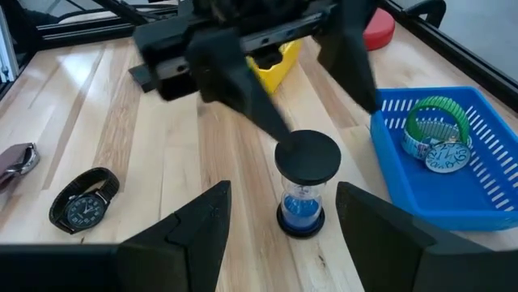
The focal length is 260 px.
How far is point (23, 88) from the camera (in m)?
0.448
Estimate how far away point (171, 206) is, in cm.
27.6
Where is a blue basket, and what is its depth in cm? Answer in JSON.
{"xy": [464, 199], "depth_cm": 25.4}
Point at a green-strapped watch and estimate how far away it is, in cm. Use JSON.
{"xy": [435, 142], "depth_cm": 27.7}
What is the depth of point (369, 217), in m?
0.079
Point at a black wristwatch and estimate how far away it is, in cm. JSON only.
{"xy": [79, 206], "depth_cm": 25.1}
